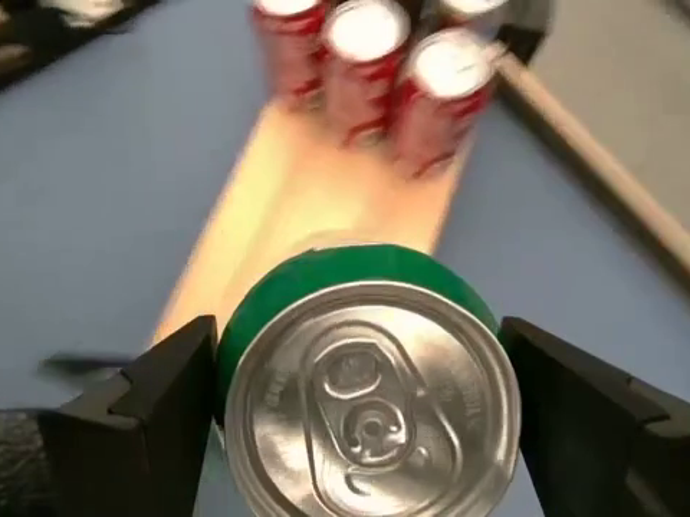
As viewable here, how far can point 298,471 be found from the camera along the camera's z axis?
3.16 inches

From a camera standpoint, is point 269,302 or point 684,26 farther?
point 684,26

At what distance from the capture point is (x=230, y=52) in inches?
20.35

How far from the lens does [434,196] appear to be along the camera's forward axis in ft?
1.40

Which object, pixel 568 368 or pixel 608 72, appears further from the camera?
pixel 608 72

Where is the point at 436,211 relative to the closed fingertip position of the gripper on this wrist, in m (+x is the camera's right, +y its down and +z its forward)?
(0.077, -0.061, 0.314)

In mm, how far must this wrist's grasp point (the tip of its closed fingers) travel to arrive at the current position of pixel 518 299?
367

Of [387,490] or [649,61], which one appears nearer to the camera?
[387,490]

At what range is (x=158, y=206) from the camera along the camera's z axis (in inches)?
18.23

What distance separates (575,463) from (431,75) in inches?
11.74

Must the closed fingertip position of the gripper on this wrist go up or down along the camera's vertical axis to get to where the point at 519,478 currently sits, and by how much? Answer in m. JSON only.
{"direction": "down", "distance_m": 0.161}

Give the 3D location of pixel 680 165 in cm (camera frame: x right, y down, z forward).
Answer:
(97.4, -26.9, 139.3)

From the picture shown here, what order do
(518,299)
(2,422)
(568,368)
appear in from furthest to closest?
(518,299) > (568,368) > (2,422)

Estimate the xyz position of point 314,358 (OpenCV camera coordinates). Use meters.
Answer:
(-0.006, 0.018, 0.081)

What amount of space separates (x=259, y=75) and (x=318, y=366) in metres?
0.49

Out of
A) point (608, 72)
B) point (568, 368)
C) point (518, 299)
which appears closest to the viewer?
point (568, 368)

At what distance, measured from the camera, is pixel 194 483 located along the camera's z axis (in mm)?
83

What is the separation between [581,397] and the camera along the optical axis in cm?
7.5

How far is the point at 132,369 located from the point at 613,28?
189.6cm

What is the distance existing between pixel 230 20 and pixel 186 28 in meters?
0.05

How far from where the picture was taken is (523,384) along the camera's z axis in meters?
0.09

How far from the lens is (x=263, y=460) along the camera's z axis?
0.08 metres

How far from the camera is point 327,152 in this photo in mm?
439

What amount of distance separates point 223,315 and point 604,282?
0.35 meters

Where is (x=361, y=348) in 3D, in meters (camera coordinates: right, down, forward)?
(0.003, 0.016, 0.082)

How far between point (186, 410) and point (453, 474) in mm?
48

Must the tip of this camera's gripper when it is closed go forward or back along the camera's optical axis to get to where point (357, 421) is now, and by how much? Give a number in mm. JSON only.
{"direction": "back", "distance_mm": 28}
